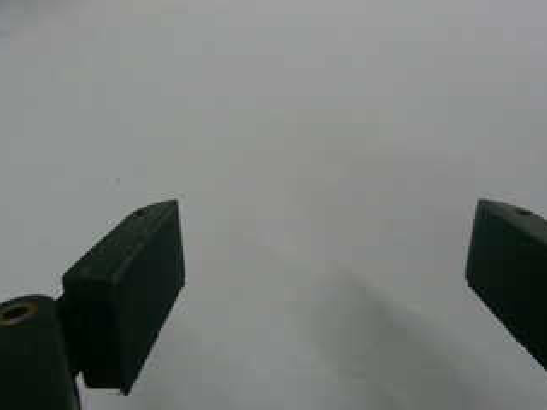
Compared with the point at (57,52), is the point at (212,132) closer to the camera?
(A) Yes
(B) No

A

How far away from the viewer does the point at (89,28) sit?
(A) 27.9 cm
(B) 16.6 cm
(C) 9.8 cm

A

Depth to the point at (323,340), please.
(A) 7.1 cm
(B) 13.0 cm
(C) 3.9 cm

B

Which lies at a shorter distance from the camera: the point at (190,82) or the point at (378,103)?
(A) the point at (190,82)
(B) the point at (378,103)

B

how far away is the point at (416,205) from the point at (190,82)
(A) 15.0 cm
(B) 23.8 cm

A

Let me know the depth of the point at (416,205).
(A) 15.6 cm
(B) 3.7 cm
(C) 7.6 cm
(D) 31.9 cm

A

